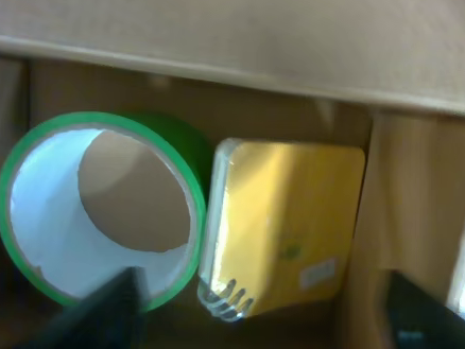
lens-to-green tape roll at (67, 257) distance ... 17 cm.
required lateral move for the green tape roll ... Left.
the yellow notepad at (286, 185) offset from gripper (L/R) ... 1 cm right.
remaining stroke from the fingertips to the yellow notepad ... 6 cm.
